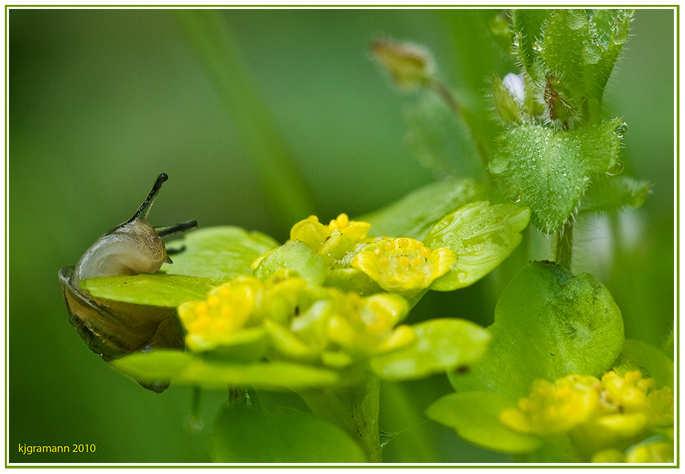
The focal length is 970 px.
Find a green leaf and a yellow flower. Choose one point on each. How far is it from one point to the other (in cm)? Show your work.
Green leaf: at (223, 373), depth ≈ 5.0 cm
Yellow flower: at (593, 410), depth ≈ 5.4 cm
Difference in the image plane ≈ 2.0 cm
Depth difference = 5.4 - 5.0 = 0.4 cm
Total distance = √(difference in the image plane² + depth difference²) = √(2.0² + 0.4²) = 2.0 cm
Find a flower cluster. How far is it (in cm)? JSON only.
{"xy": [296, 320], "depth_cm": 5.2}
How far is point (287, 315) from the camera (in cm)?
5.3
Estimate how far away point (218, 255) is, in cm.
7.0
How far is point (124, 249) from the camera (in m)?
0.068
